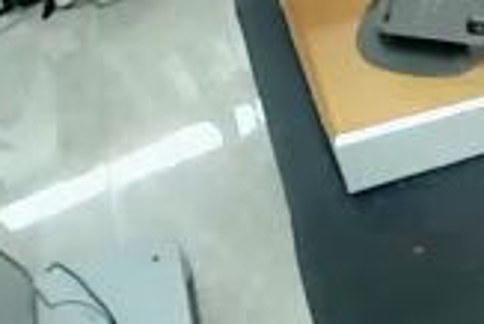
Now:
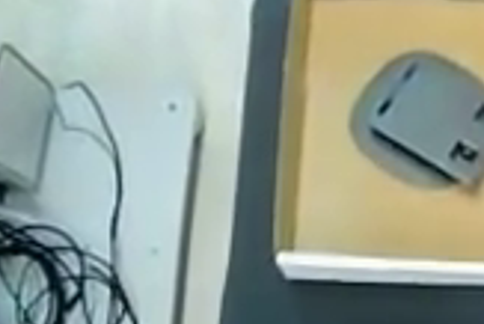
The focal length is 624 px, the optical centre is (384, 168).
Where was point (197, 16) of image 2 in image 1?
[155, 181]
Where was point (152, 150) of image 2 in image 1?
[148, 304]
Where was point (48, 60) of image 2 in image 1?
[18, 252]
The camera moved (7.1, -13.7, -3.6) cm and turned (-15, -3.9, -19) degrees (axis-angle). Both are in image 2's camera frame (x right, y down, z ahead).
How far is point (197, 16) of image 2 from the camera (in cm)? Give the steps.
Same point in image 1: (155, 181)
Lens distortion: too large to triangulate
Depth ≈ 131.5 cm
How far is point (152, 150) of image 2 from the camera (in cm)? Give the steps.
Same point in image 1: (148, 304)
Lens distortion: too large to triangulate
Depth ≈ 111.5 cm
